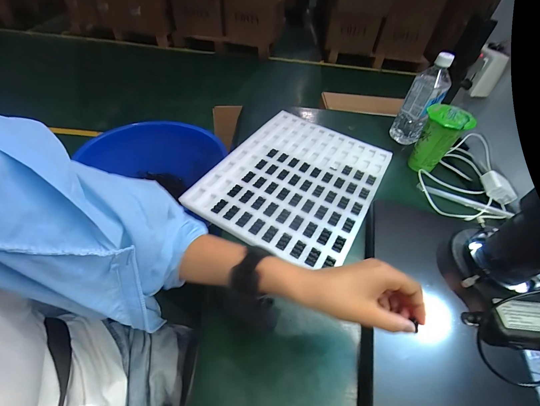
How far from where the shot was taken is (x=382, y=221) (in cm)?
46.4

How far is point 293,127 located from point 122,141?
2.284 ft

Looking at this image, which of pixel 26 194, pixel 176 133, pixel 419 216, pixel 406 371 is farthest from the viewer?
pixel 176 133

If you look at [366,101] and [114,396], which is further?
[366,101]

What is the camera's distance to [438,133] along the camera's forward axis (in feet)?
1.691

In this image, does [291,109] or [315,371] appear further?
[291,109]

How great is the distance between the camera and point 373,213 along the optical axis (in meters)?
0.479

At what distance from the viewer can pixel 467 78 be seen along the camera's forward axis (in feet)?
2.051

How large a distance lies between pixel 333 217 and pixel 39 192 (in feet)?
1.296

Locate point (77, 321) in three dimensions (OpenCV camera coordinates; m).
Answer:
(-0.276, 0.169, 0.375)

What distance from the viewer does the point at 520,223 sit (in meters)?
0.232

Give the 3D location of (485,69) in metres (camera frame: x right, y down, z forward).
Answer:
(0.481, -0.297, 0.583)

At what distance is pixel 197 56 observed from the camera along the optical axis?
2.468m

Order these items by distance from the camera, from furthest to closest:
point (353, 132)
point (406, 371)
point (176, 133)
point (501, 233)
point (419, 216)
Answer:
1. point (176, 133)
2. point (353, 132)
3. point (419, 216)
4. point (406, 371)
5. point (501, 233)

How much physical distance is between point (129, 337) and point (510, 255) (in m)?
0.486

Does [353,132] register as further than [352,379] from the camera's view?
Yes

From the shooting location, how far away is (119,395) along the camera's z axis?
1.029 feet

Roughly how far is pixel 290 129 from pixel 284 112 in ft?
0.222

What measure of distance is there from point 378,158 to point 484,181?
0.214 m

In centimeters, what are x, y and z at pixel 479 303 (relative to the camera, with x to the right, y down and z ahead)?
(19.3, 9.3, 24.1)

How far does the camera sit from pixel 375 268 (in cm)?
25.4

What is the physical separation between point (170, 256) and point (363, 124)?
605mm

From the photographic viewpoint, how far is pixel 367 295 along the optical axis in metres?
0.250
